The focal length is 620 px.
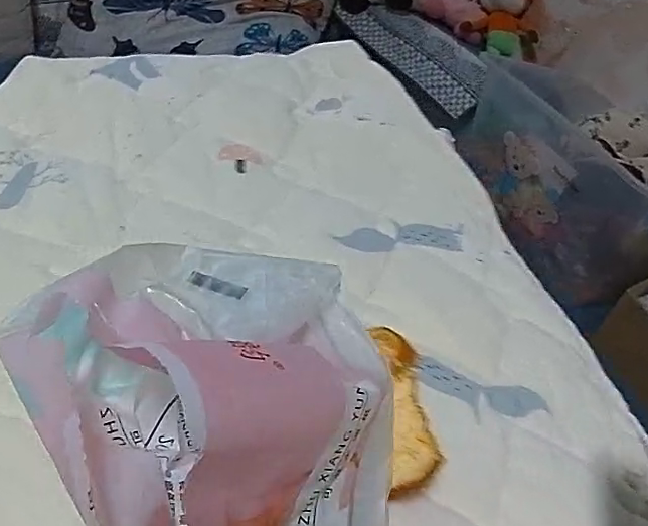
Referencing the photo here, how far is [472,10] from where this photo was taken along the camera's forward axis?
1.325 meters

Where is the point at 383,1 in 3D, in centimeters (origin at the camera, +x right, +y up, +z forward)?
(17.7, 64.8, 143.9)

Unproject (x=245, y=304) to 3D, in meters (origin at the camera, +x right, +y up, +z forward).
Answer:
(-0.017, -0.009, 0.132)

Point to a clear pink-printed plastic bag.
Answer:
[211,422]

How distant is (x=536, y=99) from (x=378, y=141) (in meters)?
0.637

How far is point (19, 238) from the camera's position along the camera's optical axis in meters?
0.269

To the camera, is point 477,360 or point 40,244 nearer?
point 40,244

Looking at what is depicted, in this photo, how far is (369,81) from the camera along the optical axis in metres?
0.491

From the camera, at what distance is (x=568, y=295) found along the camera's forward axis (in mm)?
965

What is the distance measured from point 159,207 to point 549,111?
2.614 feet

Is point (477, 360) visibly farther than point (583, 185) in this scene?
No

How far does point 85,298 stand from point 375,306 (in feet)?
0.672

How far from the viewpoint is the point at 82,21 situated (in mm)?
1242

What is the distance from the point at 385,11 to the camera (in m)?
1.445

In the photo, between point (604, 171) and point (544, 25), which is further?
point (544, 25)

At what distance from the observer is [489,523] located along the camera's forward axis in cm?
22.2

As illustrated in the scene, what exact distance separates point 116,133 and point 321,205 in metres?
0.130

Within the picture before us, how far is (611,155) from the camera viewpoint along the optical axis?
0.922 m
